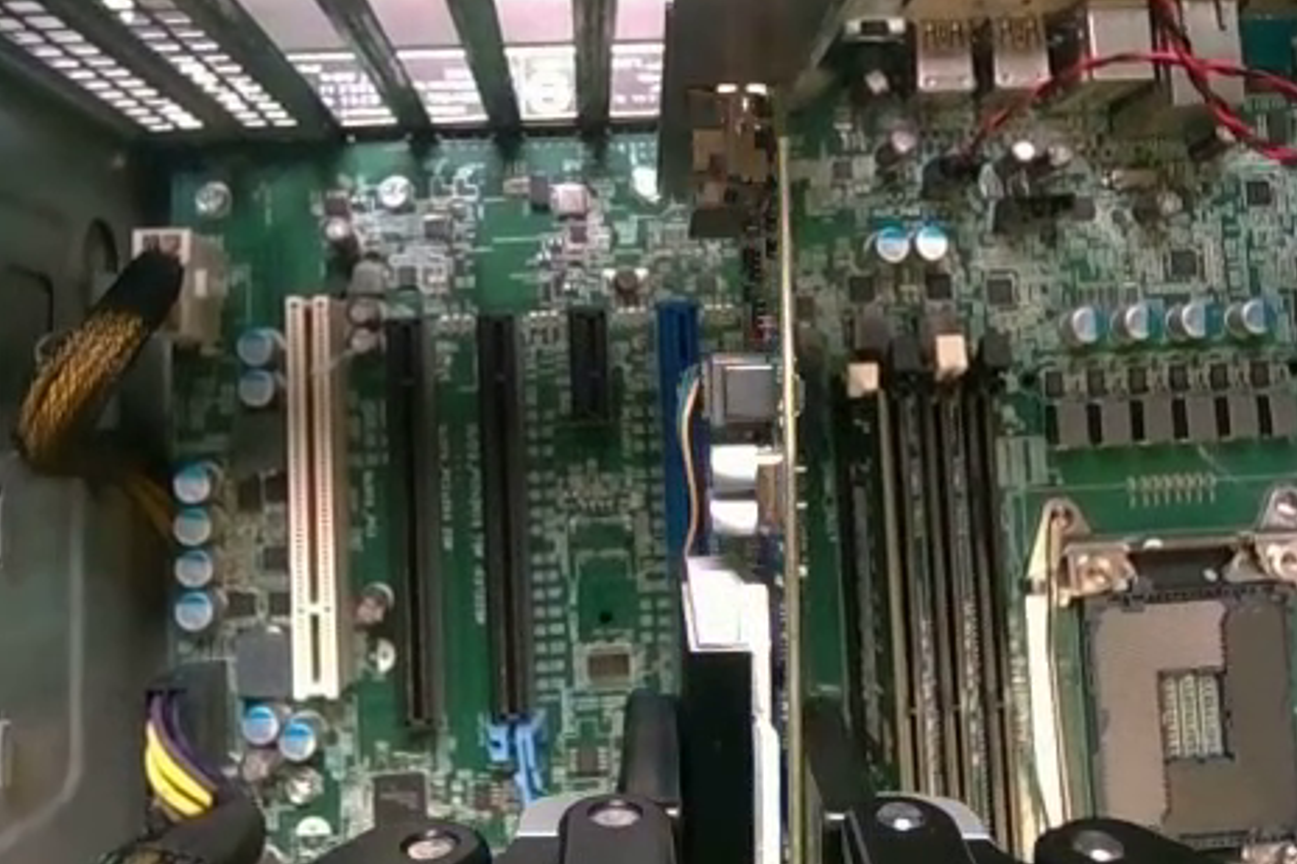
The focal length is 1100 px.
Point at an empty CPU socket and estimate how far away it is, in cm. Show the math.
Location: (1189, 683)
Edges: (1093, 726), (1294, 712)
Apparent span = sqrt((1294 - 1093)**2 + (726 - 712)**2) = 201 px
Physical span ~ 4.8 cm
Distance from the camera = focal length * physical span / apparent span = 1100 * 4.8 / 201 = 26.3 cm
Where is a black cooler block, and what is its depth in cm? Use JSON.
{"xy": [719, 708], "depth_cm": 12.0}
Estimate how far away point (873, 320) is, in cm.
25.6
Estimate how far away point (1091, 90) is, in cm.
24.9
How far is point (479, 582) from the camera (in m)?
0.249
